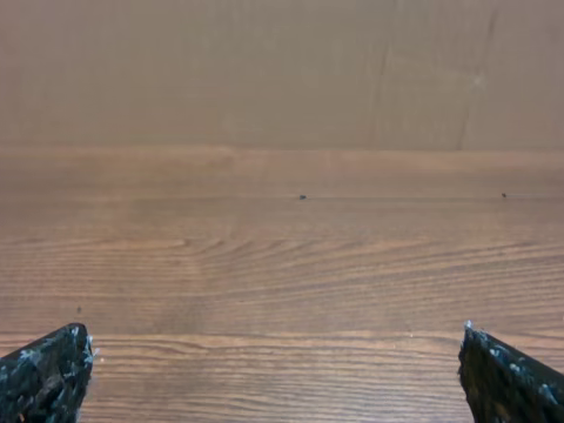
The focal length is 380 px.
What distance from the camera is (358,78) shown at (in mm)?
568

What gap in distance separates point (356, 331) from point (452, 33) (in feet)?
1.510

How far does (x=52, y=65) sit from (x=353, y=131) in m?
0.458

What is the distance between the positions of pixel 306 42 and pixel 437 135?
0.846 ft

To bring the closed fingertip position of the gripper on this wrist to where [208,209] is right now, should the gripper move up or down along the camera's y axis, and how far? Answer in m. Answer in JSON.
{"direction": "up", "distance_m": 0.036}

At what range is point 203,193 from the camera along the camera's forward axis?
0.483m

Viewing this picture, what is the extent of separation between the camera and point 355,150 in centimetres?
60.5

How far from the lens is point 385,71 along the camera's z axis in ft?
1.850

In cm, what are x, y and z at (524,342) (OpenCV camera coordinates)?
(19.0, 10.3, 29.6)

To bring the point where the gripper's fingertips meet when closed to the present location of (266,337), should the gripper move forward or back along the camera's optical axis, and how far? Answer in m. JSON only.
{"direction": "forward", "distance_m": 0.201}

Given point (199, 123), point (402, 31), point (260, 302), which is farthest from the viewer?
point (199, 123)

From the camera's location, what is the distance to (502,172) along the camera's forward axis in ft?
1.815

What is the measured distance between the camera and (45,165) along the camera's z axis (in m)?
0.544

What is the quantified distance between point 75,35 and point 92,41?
23 mm

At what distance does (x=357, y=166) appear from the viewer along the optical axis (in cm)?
55.9

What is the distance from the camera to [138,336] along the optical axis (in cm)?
29.5

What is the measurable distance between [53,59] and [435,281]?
582 mm

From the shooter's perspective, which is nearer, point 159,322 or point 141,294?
point 159,322

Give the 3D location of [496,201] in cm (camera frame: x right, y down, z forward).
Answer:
(27.1, -1.3, 48.0)

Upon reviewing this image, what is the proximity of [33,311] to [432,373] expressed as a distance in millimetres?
319

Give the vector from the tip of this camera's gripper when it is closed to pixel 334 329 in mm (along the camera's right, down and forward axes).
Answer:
(43, 60, 209)

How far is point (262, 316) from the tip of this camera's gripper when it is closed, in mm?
226

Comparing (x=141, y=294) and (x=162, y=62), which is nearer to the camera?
(x=141, y=294)

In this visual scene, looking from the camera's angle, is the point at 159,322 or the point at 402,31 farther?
the point at 402,31

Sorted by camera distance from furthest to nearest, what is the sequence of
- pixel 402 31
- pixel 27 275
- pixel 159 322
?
pixel 402 31 > pixel 27 275 > pixel 159 322

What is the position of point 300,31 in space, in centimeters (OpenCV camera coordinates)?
(2.5, -25.3, 53.3)

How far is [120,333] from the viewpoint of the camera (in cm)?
29.6
